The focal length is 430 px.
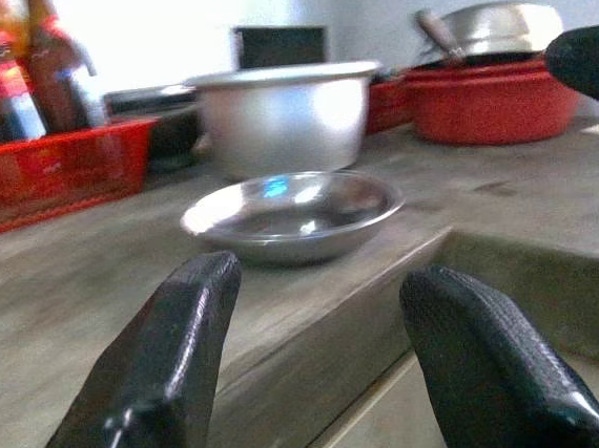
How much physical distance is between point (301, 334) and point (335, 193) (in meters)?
0.178

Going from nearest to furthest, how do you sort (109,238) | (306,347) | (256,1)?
(306,347), (109,238), (256,1)

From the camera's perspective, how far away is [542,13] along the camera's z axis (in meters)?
0.579

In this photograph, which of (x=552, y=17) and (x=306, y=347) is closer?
(x=306, y=347)

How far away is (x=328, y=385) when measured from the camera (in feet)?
0.817

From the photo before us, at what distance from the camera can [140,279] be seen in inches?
11.38

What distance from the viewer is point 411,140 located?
695mm

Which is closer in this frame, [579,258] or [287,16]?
[579,258]

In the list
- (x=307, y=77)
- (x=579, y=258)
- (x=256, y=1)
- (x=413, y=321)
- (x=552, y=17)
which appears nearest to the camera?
(x=413, y=321)

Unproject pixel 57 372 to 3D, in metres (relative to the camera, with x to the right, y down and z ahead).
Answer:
(-0.118, 0.073, 0.198)

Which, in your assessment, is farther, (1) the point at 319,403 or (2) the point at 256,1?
(2) the point at 256,1

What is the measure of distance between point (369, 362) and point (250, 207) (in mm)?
162

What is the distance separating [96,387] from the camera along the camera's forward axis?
58 millimetres

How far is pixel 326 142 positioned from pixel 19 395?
0.382 m

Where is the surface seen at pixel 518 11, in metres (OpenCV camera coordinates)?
(0.297, -0.289, 0.575)

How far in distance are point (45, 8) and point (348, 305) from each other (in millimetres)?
451

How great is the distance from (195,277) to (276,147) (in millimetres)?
408

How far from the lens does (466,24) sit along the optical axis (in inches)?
23.42

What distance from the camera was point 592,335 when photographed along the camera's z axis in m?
0.282

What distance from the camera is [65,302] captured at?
10.48 inches

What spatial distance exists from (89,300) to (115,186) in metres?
0.257

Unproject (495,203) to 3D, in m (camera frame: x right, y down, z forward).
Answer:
(0.175, -0.018, 0.378)

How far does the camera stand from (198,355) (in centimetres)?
6.4
